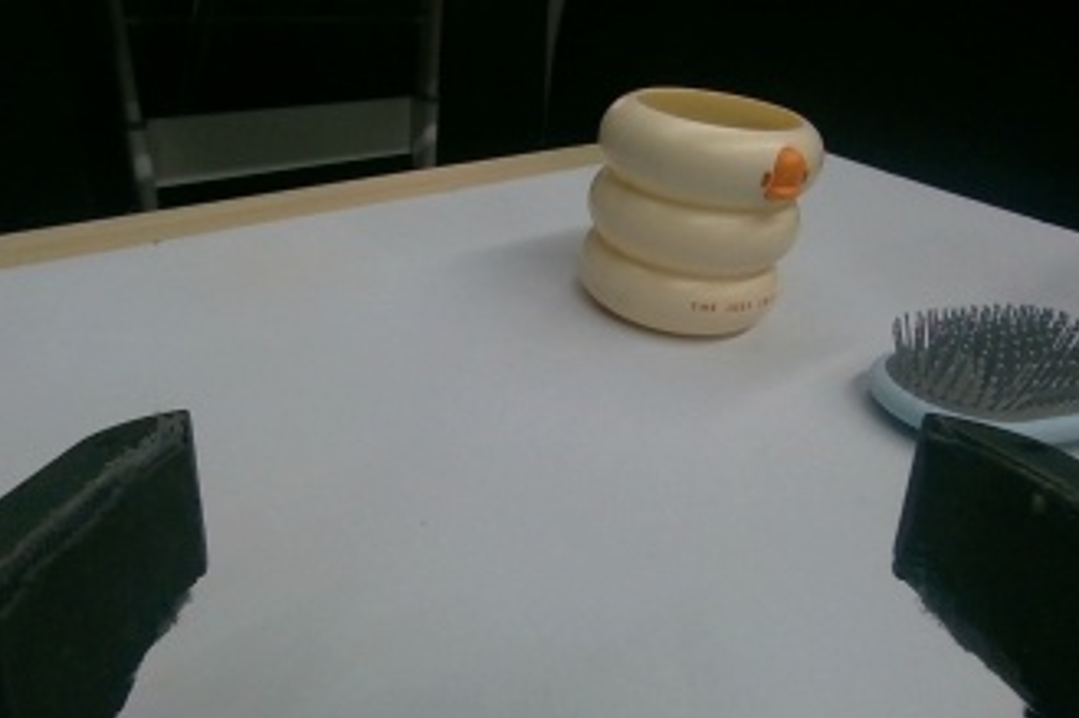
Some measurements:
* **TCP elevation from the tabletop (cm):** 10.1
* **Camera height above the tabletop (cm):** 17.0
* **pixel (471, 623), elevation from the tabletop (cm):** 0.0
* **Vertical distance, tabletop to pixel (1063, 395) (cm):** 2.5
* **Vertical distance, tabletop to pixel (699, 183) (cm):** 7.8
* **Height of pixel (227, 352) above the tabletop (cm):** 0.0
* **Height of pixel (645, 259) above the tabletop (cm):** 3.8
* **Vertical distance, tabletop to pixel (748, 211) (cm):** 6.9
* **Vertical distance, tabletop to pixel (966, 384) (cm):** 2.2
